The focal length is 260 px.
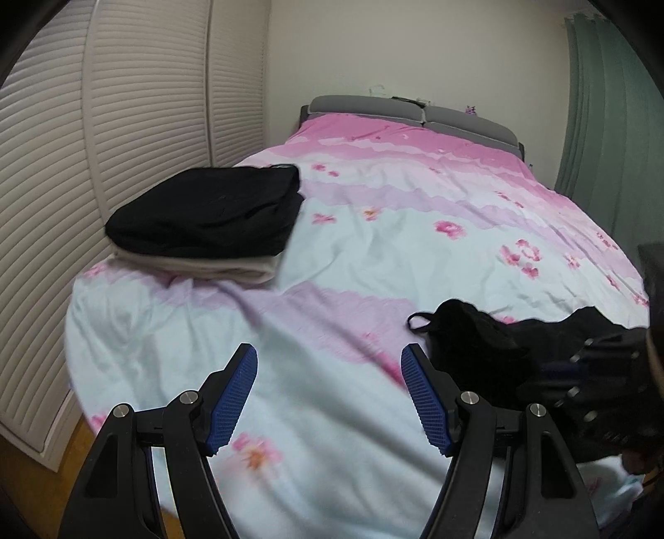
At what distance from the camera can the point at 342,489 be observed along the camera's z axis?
15.8 centimetres

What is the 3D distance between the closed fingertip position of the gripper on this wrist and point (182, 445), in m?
0.09

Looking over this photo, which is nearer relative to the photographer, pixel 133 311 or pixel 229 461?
pixel 229 461

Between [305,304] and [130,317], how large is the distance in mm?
245

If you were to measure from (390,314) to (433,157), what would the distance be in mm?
1068

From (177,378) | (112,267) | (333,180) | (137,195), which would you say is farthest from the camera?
(137,195)

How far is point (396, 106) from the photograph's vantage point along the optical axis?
5.272 feet

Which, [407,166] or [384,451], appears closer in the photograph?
[384,451]

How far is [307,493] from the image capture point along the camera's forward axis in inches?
6.31

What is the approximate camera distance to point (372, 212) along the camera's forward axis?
53.7cm

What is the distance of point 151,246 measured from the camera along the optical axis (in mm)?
307

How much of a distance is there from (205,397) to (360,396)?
156mm

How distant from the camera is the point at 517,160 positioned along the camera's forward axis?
122.8cm

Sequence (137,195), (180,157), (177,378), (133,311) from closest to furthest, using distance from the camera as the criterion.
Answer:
(177,378)
(133,311)
(137,195)
(180,157)

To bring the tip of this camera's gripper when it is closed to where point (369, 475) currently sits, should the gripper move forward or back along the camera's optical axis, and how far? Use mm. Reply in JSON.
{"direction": "forward", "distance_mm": 28}

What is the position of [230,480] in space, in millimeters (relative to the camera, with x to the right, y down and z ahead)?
(-87, 174, 160)

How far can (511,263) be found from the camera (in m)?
0.41

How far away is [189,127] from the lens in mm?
1121

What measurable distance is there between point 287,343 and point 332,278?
0.13m

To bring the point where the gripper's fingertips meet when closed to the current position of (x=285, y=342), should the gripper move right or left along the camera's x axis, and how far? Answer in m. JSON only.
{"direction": "left", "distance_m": 0.046}

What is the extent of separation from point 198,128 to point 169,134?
27.1 centimetres

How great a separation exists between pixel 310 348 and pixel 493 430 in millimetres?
206

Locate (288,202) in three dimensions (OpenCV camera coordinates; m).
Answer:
(-0.063, -0.124, 0.382)

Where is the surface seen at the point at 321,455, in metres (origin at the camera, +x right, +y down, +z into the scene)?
(-0.007, 0.151, 0.185)

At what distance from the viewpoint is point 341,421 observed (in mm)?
196

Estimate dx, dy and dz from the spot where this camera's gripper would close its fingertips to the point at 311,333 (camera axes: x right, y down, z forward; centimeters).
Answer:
(-1.9, 2.3, 14.9)
